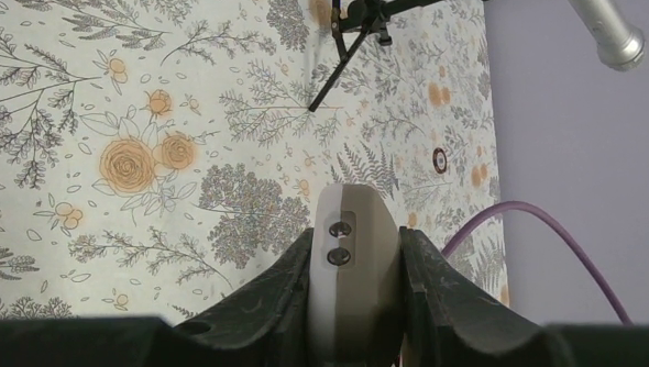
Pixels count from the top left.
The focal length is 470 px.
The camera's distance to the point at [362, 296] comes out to 10.1cm.
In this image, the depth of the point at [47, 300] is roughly 30.5cm.
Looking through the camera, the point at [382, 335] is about 10.3cm away.
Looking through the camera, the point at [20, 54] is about 30.6cm away.
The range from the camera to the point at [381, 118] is 60.1cm.
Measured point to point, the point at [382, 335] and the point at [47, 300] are 27.3cm apart.
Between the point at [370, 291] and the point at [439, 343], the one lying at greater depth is the point at [370, 291].
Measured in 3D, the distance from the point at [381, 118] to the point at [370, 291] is 51.5cm.
